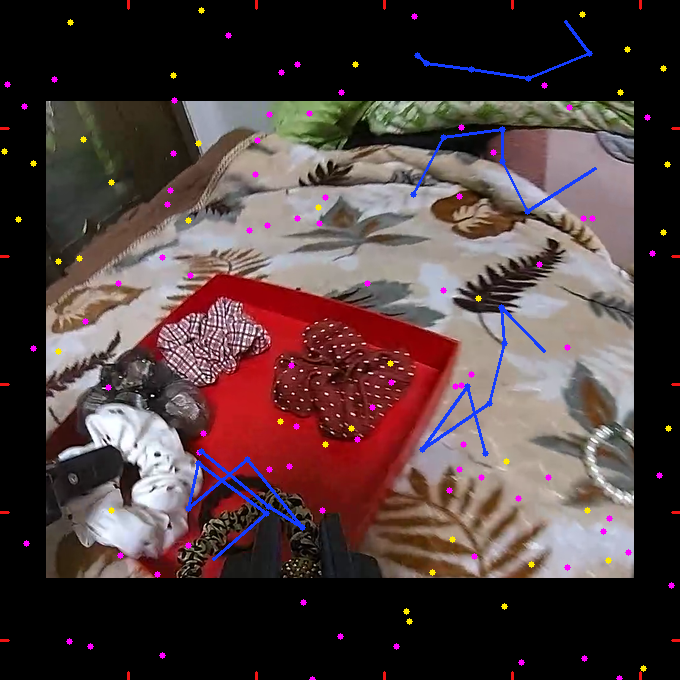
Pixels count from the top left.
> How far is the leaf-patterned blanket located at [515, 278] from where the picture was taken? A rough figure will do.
about 0.37 meters
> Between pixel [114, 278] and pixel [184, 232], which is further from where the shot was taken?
pixel [184, 232]
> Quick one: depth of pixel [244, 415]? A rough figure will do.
about 0.26 meters
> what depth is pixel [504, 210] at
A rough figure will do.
about 0.48 meters
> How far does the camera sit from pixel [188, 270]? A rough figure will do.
about 0.44 meters
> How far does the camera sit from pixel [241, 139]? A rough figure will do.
about 0.56 meters
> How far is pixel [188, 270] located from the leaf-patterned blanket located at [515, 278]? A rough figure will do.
about 0.38 meters
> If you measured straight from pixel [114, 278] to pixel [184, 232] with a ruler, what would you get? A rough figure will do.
about 0.13 meters
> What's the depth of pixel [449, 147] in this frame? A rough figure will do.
about 0.53 meters
